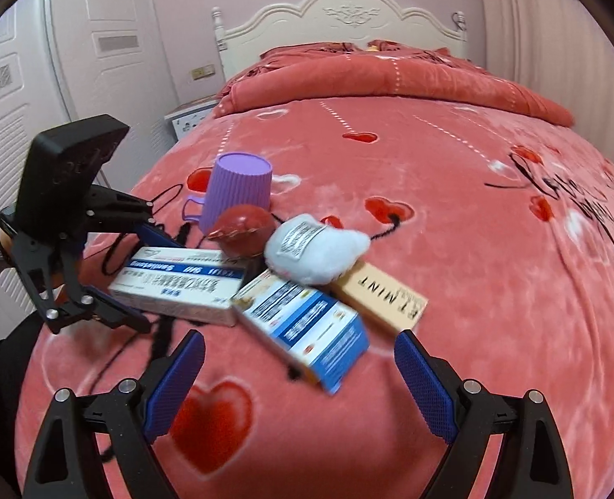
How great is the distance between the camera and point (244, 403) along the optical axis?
0.12 metres

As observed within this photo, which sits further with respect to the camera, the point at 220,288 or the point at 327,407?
the point at 220,288

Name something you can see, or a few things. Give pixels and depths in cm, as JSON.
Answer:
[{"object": "white plush", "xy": [316, 248], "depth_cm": 13.9}, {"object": "dark red toy", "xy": [243, 229], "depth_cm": 15.4}, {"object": "tan mint box", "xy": [381, 298], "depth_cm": 13.8}, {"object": "blue-white box", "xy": [301, 323], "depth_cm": 12.6}, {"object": "purple cup", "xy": [238, 191], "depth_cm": 21.2}]

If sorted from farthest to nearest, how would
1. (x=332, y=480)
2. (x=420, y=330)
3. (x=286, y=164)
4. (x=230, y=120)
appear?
(x=230, y=120)
(x=286, y=164)
(x=420, y=330)
(x=332, y=480)

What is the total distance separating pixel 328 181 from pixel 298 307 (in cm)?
18.3

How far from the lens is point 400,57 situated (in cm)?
61.0

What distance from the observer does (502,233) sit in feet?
0.64

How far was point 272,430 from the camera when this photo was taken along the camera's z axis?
0.11 m

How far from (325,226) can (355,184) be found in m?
0.14

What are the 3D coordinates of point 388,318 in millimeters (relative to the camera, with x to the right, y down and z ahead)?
(44, 36, 129)

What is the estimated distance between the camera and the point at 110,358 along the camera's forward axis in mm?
137

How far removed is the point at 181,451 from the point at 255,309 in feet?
0.31

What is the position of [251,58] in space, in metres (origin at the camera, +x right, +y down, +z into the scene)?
(-0.362, -1.338, 1.396)

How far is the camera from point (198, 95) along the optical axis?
1.55m

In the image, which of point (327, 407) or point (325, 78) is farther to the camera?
point (325, 78)

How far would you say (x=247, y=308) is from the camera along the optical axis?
139 millimetres

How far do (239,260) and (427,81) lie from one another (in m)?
0.81

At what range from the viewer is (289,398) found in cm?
11.9
